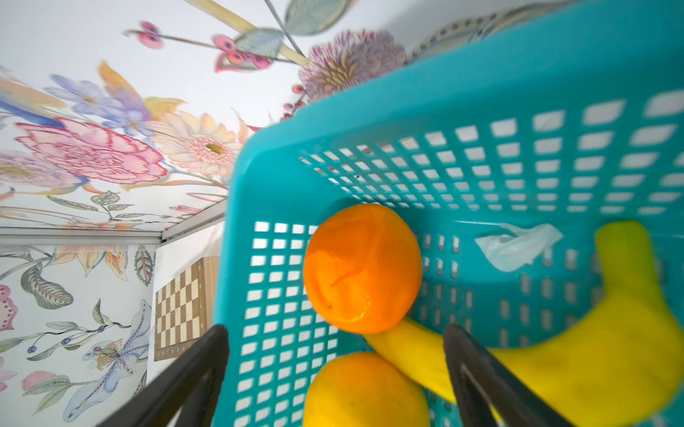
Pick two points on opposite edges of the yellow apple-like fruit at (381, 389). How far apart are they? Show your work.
Physical size ≈ 6.6 cm
Edges: (309, 389), (422, 389)
Size in pixels = 422 - 309 = 113 px
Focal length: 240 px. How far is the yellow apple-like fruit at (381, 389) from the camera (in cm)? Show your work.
Distance from the camera = focal length * physical size / size in pixels = 240 * 6.6 / 113 = 14.0 cm
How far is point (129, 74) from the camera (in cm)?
18.3
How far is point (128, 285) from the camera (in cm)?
63.4
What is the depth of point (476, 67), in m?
0.068
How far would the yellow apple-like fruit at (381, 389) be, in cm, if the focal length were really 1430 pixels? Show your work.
Distance from the camera = focal length * physical size / size in pixels = 1430 * 6.6 / 113 = 83.5 cm
